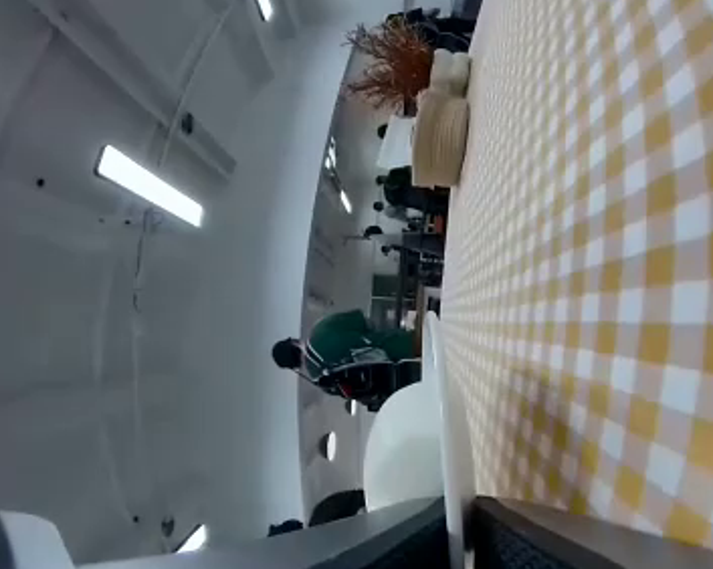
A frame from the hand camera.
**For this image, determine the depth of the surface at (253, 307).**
3.98 metres

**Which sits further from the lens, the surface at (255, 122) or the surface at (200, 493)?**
The surface at (255, 122)

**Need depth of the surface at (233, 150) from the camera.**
4.36 metres

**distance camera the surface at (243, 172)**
4.32 metres

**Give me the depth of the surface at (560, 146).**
0.12 metres

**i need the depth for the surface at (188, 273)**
4.09 metres

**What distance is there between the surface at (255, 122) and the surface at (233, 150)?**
0.51 metres

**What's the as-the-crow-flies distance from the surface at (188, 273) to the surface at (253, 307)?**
1.01 metres

